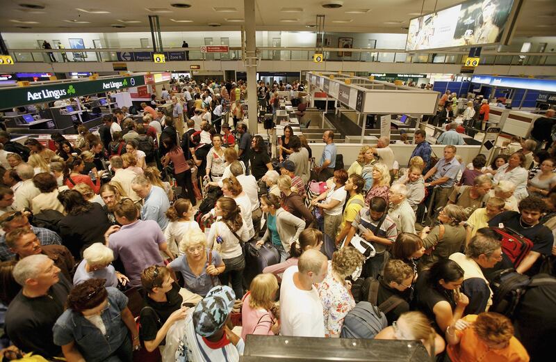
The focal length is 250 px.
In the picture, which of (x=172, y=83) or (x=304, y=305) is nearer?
(x=304, y=305)

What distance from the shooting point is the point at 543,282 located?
1.88 m

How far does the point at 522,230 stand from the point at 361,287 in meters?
1.81

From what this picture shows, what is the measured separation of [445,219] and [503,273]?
0.73m

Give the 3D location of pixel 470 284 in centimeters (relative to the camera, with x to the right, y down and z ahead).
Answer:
(147, 79, 193)

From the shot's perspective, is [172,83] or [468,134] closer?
[468,134]

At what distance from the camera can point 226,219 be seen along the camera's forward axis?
2.65 metres

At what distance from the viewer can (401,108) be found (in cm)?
569

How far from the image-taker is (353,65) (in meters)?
15.9

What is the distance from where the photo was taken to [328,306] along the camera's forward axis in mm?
1957

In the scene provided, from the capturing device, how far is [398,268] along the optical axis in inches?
75.5

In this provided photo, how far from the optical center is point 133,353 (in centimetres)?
202

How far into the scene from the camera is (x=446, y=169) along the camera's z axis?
4.44 meters

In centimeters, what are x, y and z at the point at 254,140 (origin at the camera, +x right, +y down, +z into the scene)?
(-45, -76, 476)

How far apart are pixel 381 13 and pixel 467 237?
37.7 ft

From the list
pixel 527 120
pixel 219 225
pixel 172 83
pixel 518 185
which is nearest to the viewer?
pixel 219 225

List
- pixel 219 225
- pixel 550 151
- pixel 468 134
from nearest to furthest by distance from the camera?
pixel 219 225 → pixel 550 151 → pixel 468 134

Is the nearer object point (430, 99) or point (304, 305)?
point (304, 305)

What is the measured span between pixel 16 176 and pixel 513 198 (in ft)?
21.8

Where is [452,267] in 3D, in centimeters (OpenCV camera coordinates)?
(123, 61, 179)

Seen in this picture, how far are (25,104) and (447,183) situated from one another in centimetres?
835

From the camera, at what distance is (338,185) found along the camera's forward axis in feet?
11.5

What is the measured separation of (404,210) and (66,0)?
1247 centimetres
